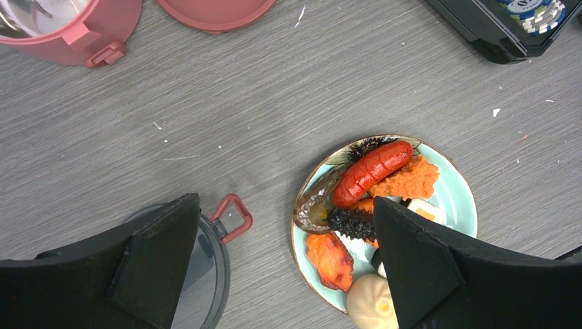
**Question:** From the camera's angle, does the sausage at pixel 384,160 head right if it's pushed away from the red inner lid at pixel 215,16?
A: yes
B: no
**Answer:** A

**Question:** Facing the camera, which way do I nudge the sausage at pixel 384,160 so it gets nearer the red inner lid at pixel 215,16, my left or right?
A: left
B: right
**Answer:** B

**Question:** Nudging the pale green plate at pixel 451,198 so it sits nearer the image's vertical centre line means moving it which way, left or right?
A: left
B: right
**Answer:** A

